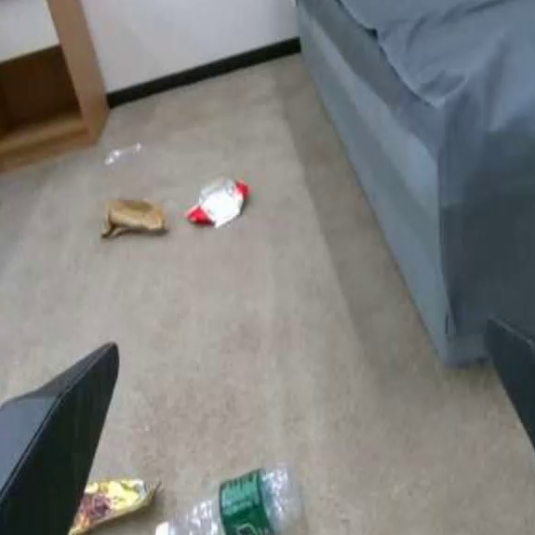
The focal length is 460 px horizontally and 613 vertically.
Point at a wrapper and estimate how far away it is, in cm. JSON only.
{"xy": [106, 503], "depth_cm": 62.8}
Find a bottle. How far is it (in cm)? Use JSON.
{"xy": [232, 512], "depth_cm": 52.6}
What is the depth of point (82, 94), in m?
1.60
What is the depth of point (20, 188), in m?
1.51
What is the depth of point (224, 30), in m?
1.83
